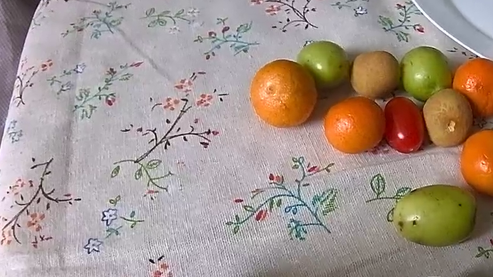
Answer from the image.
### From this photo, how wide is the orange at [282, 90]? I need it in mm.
Something like 33 mm.

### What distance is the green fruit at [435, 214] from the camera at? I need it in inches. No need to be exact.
7 in or so.

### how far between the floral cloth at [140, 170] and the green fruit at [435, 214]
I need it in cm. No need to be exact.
It's about 15 cm.

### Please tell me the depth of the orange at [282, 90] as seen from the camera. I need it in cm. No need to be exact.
21 cm or so.

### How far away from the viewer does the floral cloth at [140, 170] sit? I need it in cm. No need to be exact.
21 cm or so.

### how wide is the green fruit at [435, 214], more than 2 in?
no

